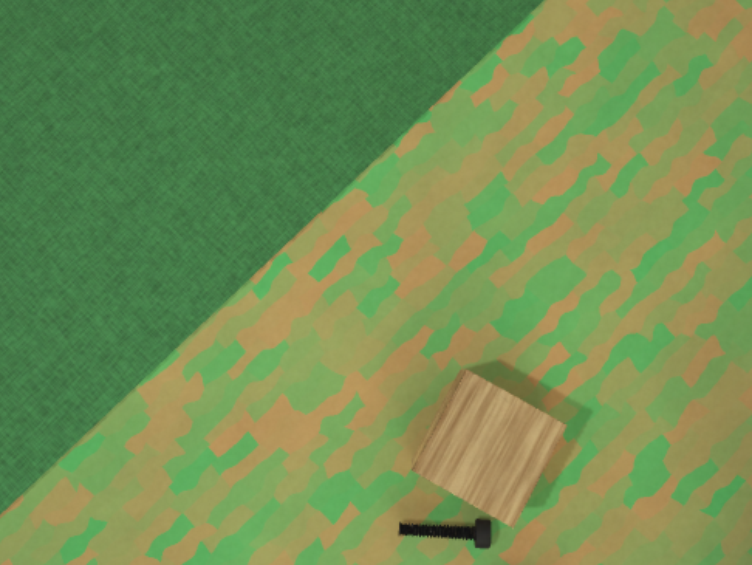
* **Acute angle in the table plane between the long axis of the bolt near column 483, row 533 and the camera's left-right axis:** 3°
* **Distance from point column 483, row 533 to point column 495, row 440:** 0.066 meters
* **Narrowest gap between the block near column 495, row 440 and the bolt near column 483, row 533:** 0.007 meters
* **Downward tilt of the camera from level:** 84°
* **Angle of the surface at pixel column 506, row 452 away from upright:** 90°
